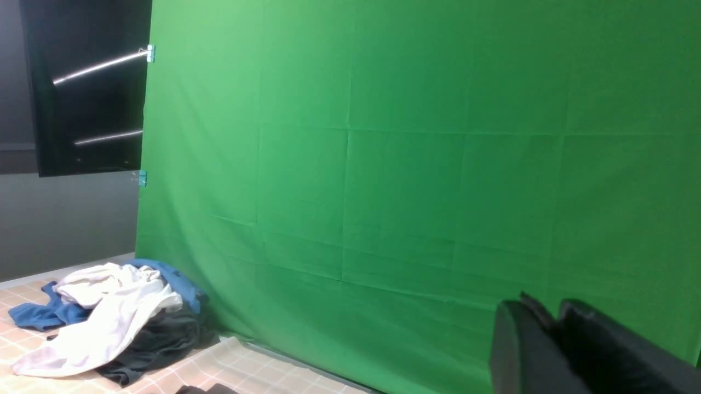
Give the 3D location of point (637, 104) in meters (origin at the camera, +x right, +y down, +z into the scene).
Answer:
(0.325, -0.110, 0.564)

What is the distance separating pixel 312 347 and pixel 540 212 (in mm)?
391

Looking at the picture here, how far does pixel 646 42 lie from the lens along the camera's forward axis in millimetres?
554

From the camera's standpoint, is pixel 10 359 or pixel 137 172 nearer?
pixel 10 359

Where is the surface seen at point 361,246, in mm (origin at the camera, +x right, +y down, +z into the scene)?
(16, 65, 719)

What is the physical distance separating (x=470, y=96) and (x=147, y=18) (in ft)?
2.23

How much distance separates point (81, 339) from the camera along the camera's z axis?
0.68m

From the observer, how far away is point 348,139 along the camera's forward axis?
2.332 feet

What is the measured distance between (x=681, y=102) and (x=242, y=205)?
0.60m

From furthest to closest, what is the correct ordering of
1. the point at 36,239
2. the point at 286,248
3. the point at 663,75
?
the point at 36,239 > the point at 286,248 > the point at 663,75

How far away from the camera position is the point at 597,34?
0.57 metres

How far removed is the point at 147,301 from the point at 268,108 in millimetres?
338

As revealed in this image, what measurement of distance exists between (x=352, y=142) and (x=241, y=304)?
1.079 ft

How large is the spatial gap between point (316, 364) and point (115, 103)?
66.1 cm

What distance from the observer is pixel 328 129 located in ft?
2.37

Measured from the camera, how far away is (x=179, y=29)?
809mm

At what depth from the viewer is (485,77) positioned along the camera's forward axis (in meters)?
0.63

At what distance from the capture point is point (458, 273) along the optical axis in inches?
26.32

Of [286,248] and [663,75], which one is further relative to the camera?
[286,248]

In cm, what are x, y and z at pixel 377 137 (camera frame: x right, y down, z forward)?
(3.8, -9.0, 69.4)

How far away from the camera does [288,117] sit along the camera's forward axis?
744 millimetres

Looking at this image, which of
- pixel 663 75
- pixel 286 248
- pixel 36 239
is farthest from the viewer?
pixel 36 239

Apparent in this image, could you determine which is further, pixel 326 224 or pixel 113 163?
pixel 113 163
